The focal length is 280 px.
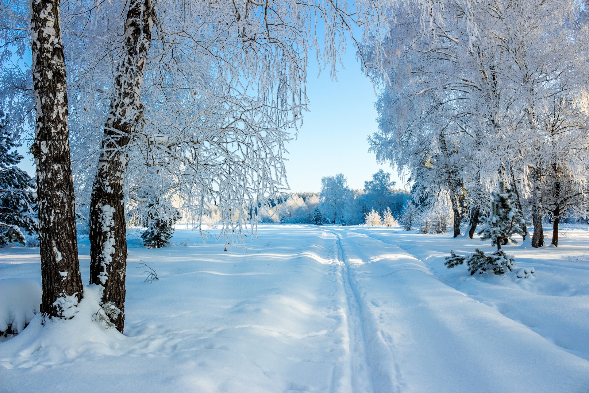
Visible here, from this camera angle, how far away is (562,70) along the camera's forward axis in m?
7.45

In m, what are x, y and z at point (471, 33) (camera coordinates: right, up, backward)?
(1.60, 1.47, -2.50)

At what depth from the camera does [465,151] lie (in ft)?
36.3

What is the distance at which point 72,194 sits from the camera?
2764mm

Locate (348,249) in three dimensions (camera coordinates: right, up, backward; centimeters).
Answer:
(228, -222, -1166)

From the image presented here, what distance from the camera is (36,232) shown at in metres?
10.0

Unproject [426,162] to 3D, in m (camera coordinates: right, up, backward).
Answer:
(6.99, 1.81, -14.66)

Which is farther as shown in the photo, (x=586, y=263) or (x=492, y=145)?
(x=492, y=145)

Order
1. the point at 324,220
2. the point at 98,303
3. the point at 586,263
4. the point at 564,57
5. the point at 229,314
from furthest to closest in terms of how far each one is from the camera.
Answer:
the point at 324,220, the point at 564,57, the point at 586,263, the point at 229,314, the point at 98,303

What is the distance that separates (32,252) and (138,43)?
28.9ft

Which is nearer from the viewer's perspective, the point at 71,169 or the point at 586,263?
the point at 71,169

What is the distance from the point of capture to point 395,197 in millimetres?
57719

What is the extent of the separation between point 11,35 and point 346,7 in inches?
243

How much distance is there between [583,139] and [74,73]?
11958mm

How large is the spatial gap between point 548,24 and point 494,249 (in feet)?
22.5

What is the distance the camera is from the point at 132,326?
3332 mm

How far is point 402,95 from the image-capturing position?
10047 mm

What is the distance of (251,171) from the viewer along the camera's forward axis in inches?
119

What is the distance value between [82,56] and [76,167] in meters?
1.35

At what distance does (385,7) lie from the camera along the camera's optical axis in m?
2.94

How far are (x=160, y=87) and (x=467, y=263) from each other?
6530 mm

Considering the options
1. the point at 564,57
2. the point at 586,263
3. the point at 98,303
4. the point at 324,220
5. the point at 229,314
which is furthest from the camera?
the point at 324,220

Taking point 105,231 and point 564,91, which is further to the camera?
point 564,91
